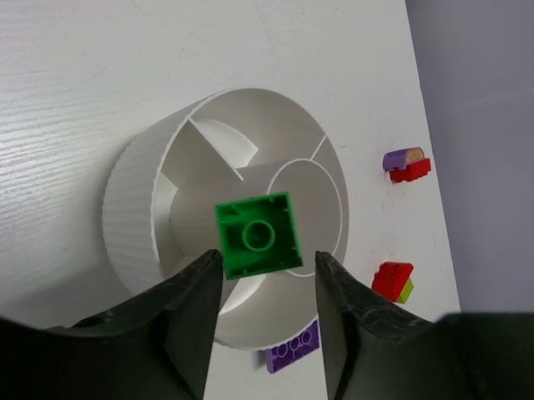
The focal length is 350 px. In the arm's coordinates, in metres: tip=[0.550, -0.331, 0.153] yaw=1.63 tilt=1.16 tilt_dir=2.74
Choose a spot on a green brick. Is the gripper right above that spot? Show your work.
Green brick: pixel (259, 232)
Spot straight below the gripper: (268, 258)
Gap right in the picture ≈ -0.010 m
Gap up in the picture ≈ 0.011 m
Picture right, in the arm's axes = (cos(yaw), sin(yaw)) = (cos(1.63), sin(1.63)) = (-0.059, 0.998)
Picture up, in the arm's axes = (-sin(yaw), cos(yaw)) = (-0.998, -0.059)
Move = gap right × picture right + gap up × picture up = -0.010 × (-0.059, 0.998) + 0.011 × (-0.998, -0.059) = (-0.010, -0.011) m
New position = tip + move = (0.550, -0.331) + (-0.010, -0.011) = (0.540, -0.342) m
Length of the move = √((-0.010)² + (-0.011)²) = 0.015 m
Lined up (within 0.02 m)? 0.015 < 0.02, so yes
